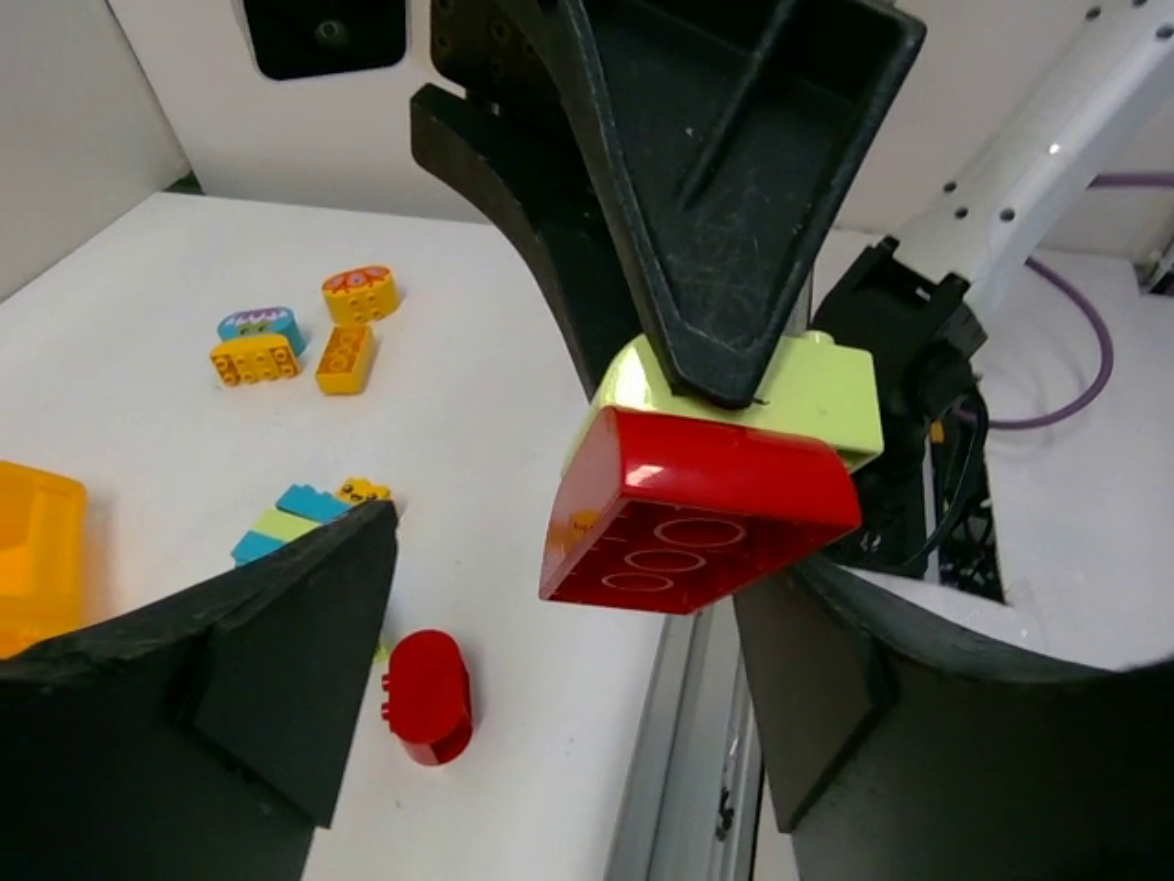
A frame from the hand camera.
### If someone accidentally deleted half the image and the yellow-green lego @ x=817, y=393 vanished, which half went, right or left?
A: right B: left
A

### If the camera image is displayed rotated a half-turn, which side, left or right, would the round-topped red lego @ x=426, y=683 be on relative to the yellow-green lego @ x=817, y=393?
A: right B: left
A

